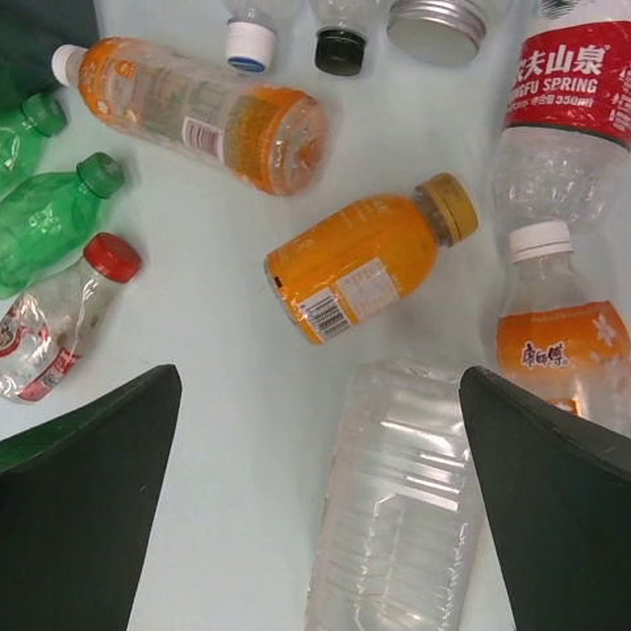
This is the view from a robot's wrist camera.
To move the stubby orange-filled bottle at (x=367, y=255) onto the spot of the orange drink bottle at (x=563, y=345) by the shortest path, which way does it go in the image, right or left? right
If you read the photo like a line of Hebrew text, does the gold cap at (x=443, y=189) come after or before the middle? before
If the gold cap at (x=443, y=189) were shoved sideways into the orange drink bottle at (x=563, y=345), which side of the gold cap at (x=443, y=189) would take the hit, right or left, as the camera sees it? right
